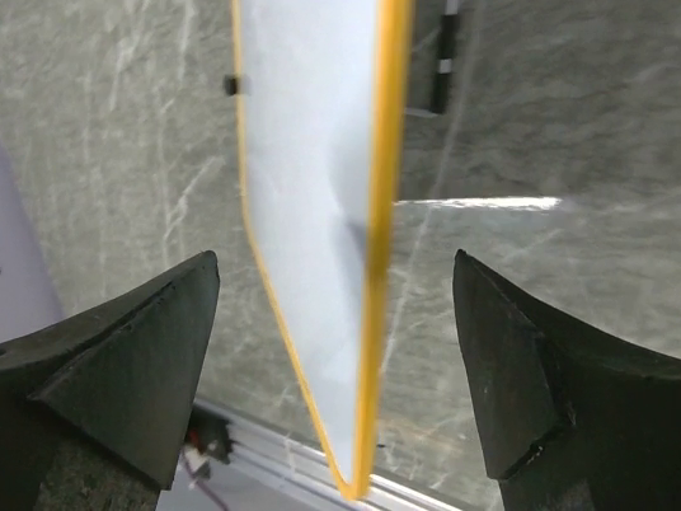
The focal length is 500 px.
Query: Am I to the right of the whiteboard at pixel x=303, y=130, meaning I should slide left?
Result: Yes.
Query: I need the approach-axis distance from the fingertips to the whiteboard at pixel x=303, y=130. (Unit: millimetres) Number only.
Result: 71
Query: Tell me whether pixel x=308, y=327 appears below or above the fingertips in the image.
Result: Below.
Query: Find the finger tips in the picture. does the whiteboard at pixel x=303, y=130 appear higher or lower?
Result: Higher.
